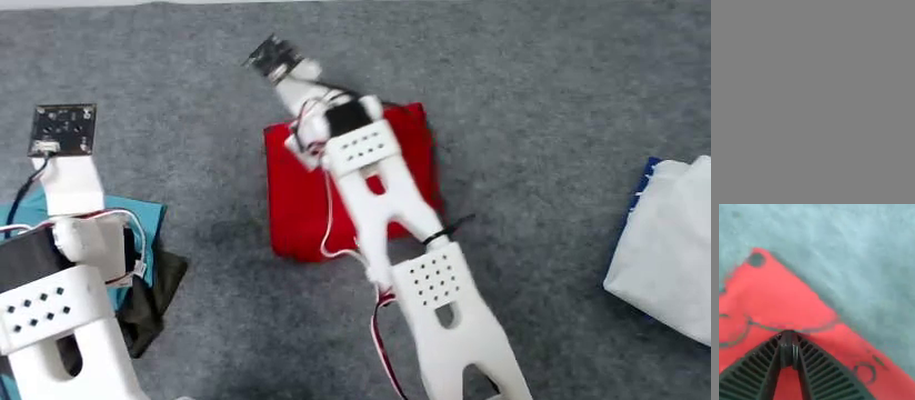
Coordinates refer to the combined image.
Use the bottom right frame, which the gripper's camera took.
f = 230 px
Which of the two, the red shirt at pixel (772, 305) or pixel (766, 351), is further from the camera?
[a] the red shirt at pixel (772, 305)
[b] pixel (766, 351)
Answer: a
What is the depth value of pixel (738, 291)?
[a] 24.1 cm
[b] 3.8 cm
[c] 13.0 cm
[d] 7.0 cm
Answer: c
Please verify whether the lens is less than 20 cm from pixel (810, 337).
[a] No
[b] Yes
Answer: b
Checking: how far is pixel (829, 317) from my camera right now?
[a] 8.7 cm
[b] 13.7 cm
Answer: b
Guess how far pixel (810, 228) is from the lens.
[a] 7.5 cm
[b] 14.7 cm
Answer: b
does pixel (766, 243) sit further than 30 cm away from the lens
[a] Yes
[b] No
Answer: b
